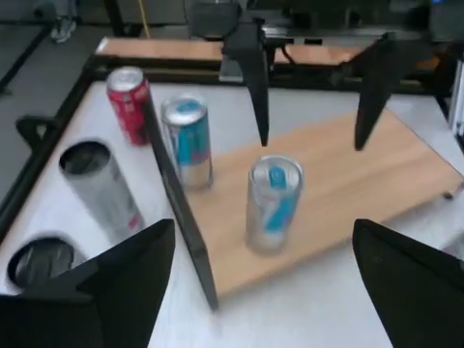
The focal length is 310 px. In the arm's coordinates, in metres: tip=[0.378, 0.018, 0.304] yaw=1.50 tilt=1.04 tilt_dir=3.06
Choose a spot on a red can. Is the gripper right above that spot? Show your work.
Red can: pixel (128, 83)
Going straight down, the gripper lands: below the picture
Error right in the picture ≈ -0.167 m
Error up in the picture ≈ 0.353 m
Picture right, in the arm's axes = (cos(yaw), sin(yaw)) = (cos(1.50), sin(1.50)) = (0.071, 0.997)
Picture up, in the arm's axes = (-sin(yaw), cos(yaw)) = (-0.997, 0.071)
Move = error right × picture right + error up × picture up = -0.167 × (0.071, 0.997) + 0.353 × (-0.997, 0.071) = (-0.364, -0.141) m
New position = tip + move = (0.378, 0.018) + (-0.364, -0.141) = (0.014, -0.123) m
Length of the move = √((-0.364)² + (-0.141)²) = 0.390 m
Lined up (within 0.02 m)? 0.390 ≥ 0.02, so no
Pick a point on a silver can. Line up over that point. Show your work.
Silver can: pixel (89, 165)
Going straight down, the gripper lands: below the picture
Error right in the picture ≈ -0.162 m
Error up in the picture ≈ 0.166 m
Picture right, in the arm's axes = (cos(yaw), sin(yaw)) = (cos(1.50), sin(1.50)) = (0.071, 0.997)
Picture up, in the arm's axes = (-sin(yaw), cos(yaw)) = (-0.997, 0.071)
Move = error right × picture right + error up × picture up = -0.162 × (0.071, 0.997) + 0.166 × (-0.997, 0.071) = (-0.177, -0.150) m
New position = tip + move = (0.378, 0.018) + (-0.177, -0.150) = (0.201, -0.132) m
Length of the move = √((-0.177)² + (-0.150)²) = 0.232 m
Lined up already (within 0.02 m)? 0.232 ≥ 0.02, so no
